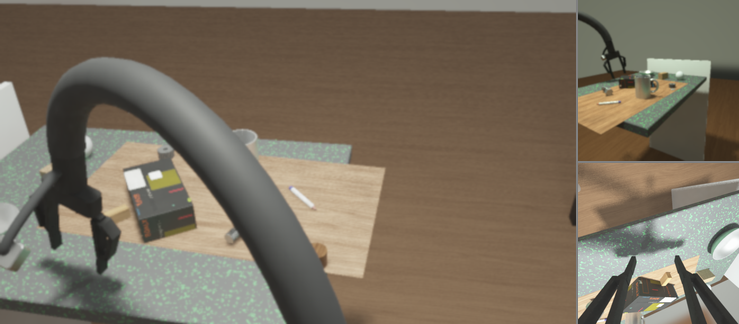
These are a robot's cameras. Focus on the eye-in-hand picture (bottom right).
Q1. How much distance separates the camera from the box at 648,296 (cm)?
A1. 20 cm.

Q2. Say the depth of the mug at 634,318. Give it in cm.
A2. 30 cm.

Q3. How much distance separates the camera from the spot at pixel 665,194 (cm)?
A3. 88 cm.

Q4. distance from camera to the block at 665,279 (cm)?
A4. 24 cm.

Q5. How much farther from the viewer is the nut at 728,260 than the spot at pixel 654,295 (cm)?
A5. 13 cm.

